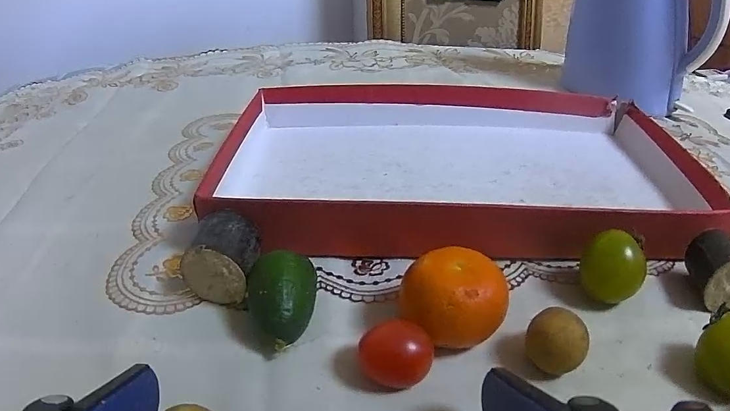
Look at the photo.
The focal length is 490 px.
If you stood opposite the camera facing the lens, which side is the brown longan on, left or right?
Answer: left
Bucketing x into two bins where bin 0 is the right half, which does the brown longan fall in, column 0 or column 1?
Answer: column 0
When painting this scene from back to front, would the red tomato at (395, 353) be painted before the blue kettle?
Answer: no
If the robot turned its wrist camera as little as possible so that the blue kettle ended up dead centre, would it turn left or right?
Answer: right
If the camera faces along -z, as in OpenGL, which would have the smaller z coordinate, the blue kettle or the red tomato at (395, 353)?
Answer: the blue kettle
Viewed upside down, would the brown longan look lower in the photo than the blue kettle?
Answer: no
